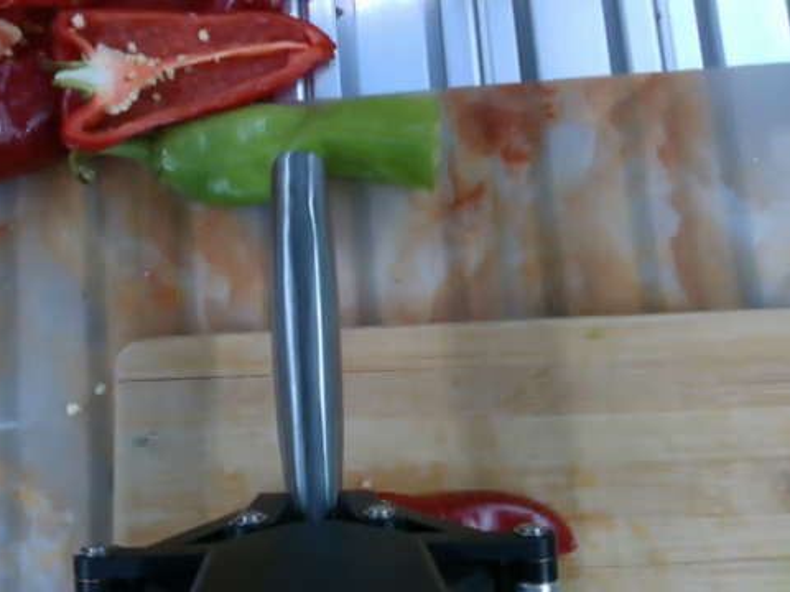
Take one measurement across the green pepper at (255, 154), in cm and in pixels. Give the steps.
True span ≈ 12.3 cm
Endpoints: (146, 165), (440, 138)
Span in pixels = √((440 − 146)² + (165 − 138)²) = 295 px
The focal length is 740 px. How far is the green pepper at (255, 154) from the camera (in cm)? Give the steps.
Distance from the camera = focal length × true span / span in pixels = 740 × 12.3 / 295 = 30.9 cm
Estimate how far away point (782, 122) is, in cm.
32.4
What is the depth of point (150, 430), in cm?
30.8
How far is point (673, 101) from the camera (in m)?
0.328
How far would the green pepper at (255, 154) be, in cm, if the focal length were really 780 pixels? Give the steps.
Distance from the camera = focal length × true span / span in pixels = 780 × 12.3 / 295 = 32.5 cm
